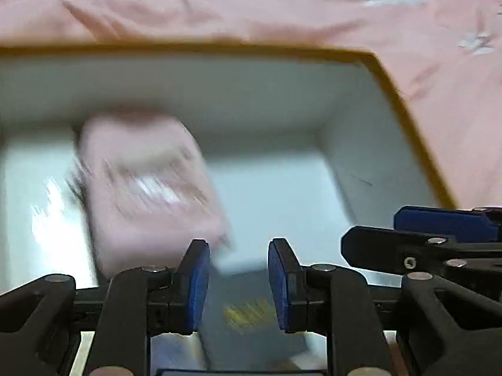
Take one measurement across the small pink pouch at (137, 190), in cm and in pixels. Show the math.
Actual span ~ 8.7 cm
Endpoints: (84, 201), (209, 177)
Span in pixels = sqrt((209 - 84)**2 + (201 - 177)**2) = 127 px
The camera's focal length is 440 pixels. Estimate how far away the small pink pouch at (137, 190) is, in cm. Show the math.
Depth = focal length * actual span / span in pixels = 440 * 8.7 / 127 = 30.1 cm
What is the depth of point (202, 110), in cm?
36.2
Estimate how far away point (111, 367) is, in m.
0.06
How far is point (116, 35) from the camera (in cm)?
41.9
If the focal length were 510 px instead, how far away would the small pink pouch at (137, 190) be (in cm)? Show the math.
Depth = focal length * actual span / span in pixels = 510 * 8.7 / 127 = 34.9 cm
